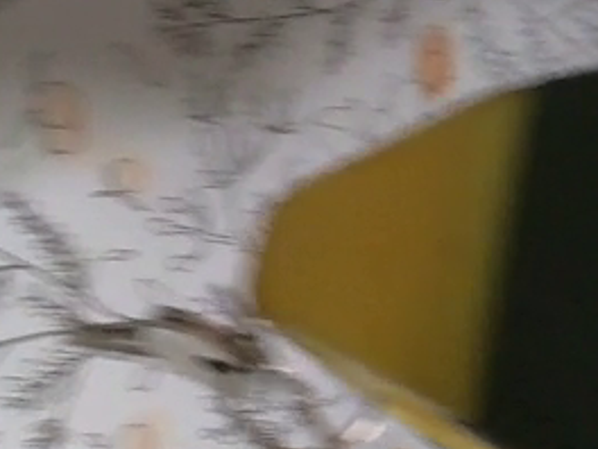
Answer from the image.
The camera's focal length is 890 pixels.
Quick one: the point at (325, 41) nearer the lens than the point at (567, 94)? Answer yes or no.
=> No.
How much further away from here is the point at (225, 429) than the point at (35, 384) (centimeters)?
=> The distance from the camera to the point at (225, 429) exceeds that to the point at (35, 384) by 3.5 centimetres.
Estimate how far from the lens the point at (558, 114) is. (in centimeters)
=> The estimated depth of the point at (558, 114) from the camera is 8.9 centimetres.
What is the depth value of the point at (345, 280) (centimeters)?
=> The scene depth at the point at (345, 280) is 9.7 centimetres.
Give the 3D distance separating the point at (225, 429) and the point at (35, 384). (in centimeters)
=> From the point at (225, 429) to the point at (35, 384) it is 5.1 centimetres.
